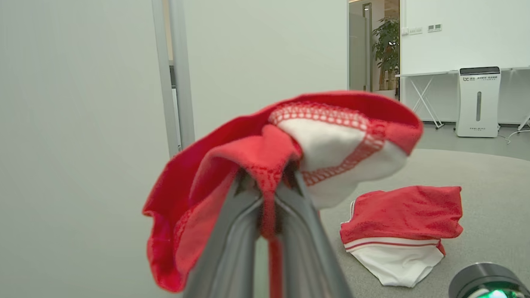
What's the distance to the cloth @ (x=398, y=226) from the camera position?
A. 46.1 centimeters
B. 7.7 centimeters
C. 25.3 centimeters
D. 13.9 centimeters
A
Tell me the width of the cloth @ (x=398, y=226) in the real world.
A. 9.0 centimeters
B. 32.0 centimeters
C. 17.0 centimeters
C
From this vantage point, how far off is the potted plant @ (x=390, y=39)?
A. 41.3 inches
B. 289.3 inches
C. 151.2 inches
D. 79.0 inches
C
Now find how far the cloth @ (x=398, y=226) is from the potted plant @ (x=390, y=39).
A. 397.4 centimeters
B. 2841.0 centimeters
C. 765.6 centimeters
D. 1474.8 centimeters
A
